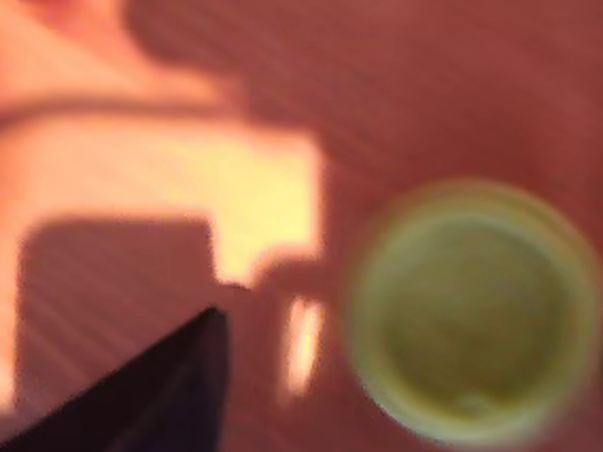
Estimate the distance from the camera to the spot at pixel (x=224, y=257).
About 15.2 centimeters
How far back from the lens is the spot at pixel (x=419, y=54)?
About 14.3 centimeters
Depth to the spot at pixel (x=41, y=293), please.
About 15.8 centimeters
